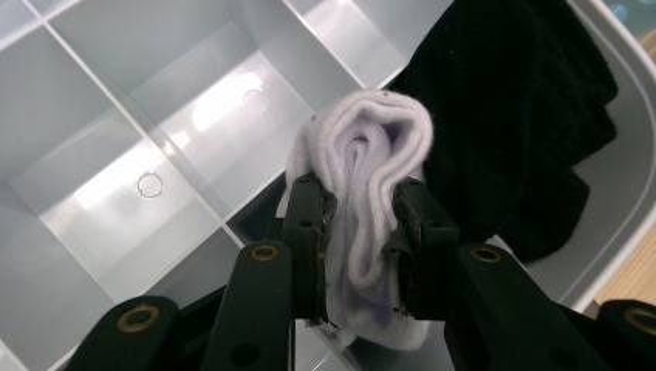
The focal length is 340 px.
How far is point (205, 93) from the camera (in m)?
0.156
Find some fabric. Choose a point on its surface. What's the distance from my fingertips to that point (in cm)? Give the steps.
Where the fingertips would meet: pixel (356, 207), depth ≈ 11.4 cm
Fabric: pixel (358, 152), depth ≈ 8.5 cm
Ahead = object depth − fingertip depth = 8.5 − 11.4 = -2.9 cm
Right of the fingertips ≈ -0.2 cm
Down from the fingertips ≈ -1.6 cm
Total distance = √(ahead² + right² + down²) = √((-2.9)² + (-0.2)² + (-1.6)²) = 3.3 cm
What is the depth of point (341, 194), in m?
0.085
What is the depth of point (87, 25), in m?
0.108
